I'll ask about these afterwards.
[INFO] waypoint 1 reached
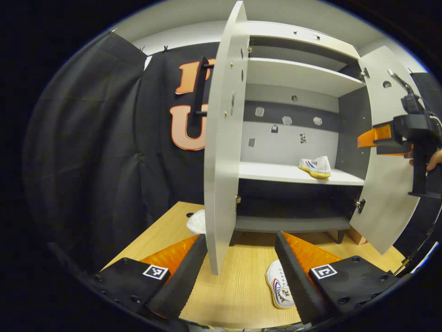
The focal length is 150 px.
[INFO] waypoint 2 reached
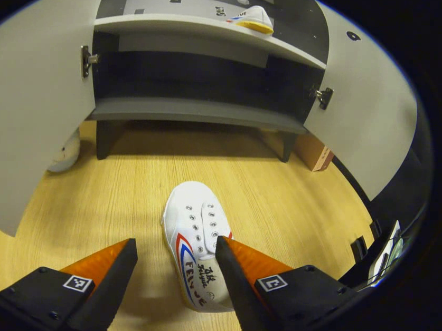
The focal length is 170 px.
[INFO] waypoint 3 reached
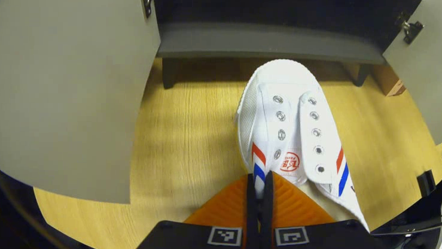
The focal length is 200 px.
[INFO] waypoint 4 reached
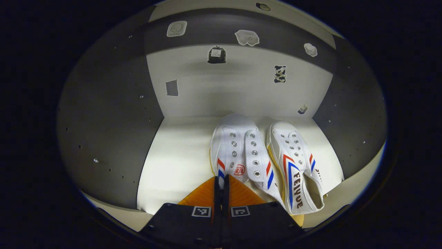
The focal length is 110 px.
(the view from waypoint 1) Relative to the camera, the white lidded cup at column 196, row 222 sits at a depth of 452 millimeters.
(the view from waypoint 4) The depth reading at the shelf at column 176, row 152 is 204 millimeters.
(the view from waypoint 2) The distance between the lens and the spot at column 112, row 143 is 327 millimeters.
